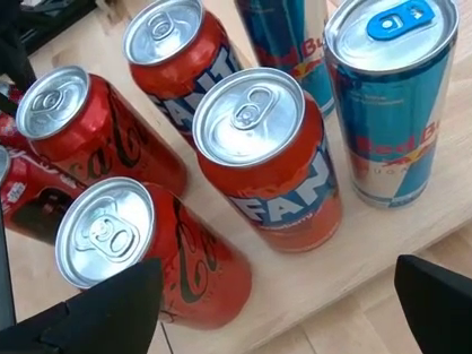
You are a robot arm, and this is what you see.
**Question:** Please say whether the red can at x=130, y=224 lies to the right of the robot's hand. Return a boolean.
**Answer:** false

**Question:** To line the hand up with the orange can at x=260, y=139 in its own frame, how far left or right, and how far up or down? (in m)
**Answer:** To line the gripper up with the orange can at x=260, y=139 in its own frame, it should move 0.005 m left and 0.026 m up.

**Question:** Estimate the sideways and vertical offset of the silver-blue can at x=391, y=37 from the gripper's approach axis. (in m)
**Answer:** It's 0.047 m right and 0.068 m up in the gripper's frame.

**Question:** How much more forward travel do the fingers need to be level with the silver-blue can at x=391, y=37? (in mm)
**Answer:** 66 mm forward.

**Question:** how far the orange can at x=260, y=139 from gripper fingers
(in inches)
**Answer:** The orange can at x=260, y=139 is 2.8 in away.

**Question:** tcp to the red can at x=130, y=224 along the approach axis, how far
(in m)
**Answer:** 0.054 m more.

